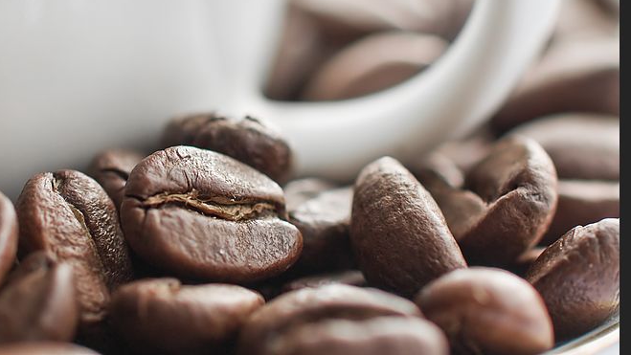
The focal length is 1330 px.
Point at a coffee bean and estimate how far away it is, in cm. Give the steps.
Pixel: (208, 217)
Opposite edges: (125, 188), (300, 252)
Size in the image = √((300 - 125)² + (252 - 188)²) = 186 px
Physical size ≈ 1.1 cm
Depth = focal length × physical size / size in the image = 1330 × 1.1 / 186 = 7.9 cm
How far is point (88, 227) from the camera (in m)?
0.08
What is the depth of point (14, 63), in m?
0.09
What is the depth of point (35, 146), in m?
0.09
